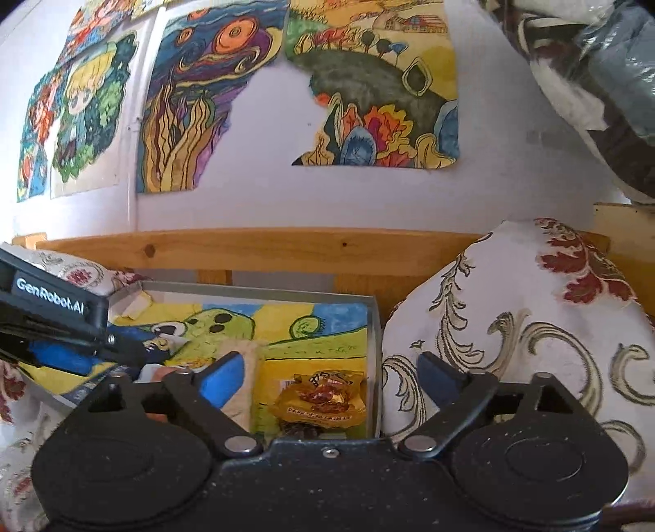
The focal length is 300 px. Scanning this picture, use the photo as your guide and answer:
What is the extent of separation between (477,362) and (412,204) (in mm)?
277

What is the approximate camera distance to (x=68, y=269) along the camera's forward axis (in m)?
0.32

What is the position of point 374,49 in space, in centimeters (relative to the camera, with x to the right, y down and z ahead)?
(6.5, -35.1, 36.2)

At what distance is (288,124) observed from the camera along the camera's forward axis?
1.339 ft

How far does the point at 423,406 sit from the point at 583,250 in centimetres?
18.8

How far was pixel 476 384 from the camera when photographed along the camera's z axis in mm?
83

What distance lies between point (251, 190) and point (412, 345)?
330mm

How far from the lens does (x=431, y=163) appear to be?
399 millimetres

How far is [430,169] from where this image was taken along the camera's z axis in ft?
1.32

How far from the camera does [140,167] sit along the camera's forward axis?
437 mm

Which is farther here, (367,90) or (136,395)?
(367,90)

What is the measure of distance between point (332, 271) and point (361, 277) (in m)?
0.04

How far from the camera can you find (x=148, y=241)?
0.40 m

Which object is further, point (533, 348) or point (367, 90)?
point (367, 90)

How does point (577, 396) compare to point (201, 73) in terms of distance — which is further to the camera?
point (201, 73)

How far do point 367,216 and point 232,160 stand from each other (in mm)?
223

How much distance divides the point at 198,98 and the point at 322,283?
372mm

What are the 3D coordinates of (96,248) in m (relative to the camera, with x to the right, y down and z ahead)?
(-0.398, -0.057, 0.404)

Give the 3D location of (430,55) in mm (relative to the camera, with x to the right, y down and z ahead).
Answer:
(152, -346, 356)

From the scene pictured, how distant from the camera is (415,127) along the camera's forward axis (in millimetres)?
391

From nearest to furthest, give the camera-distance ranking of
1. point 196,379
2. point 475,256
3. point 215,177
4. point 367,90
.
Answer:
point 196,379, point 475,256, point 367,90, point 215,177

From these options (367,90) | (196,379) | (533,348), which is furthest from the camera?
(367,90)

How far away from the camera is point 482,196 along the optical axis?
401 mm
